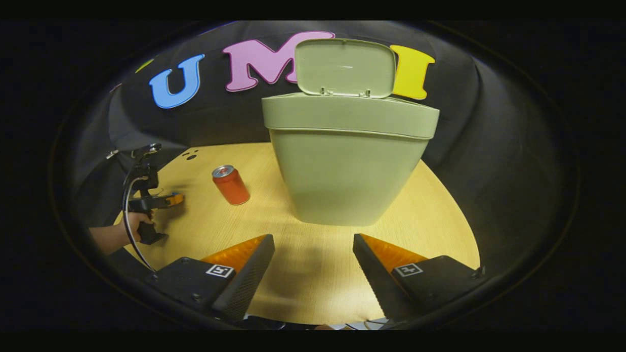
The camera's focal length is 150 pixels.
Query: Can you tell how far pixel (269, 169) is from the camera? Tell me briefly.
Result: I'd say 0.474 metres.
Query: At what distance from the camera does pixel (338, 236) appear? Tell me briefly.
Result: Roughly 0.267 metres.
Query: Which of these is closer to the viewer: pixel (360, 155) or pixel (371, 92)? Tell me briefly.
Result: Pixel (360, 155) is nearer.
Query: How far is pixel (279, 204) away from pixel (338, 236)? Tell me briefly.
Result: Around 0.158 metres, point to point.
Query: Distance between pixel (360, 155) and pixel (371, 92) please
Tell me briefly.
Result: The distance is about 0.206 metres.
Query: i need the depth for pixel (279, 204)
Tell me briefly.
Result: I'd estimate 0.342 metres.
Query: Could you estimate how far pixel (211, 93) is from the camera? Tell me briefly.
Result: Around 0.419 metres.
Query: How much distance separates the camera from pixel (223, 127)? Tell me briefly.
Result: It's about 0.578 metres away.
